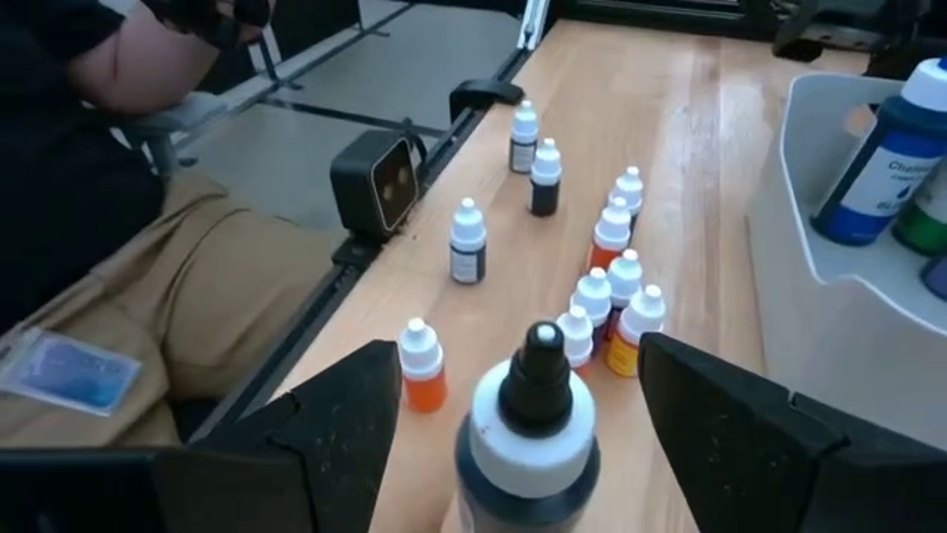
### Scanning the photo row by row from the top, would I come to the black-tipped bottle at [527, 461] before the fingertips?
No.

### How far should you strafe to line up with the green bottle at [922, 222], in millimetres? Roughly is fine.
233 millimetres right.

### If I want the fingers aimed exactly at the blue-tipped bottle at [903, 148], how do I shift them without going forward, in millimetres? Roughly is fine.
196 millimetres right; 28 millimetres up.

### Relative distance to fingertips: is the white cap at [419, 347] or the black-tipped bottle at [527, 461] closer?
The black-tipped bottle.

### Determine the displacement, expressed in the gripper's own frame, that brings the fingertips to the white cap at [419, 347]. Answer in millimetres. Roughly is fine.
32 millimetres left; 35 millimetres down; 62 millimetres forward.

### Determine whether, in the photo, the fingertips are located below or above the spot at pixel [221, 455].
Above.

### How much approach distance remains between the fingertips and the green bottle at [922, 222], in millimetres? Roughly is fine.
Approximately 159 millimetres.

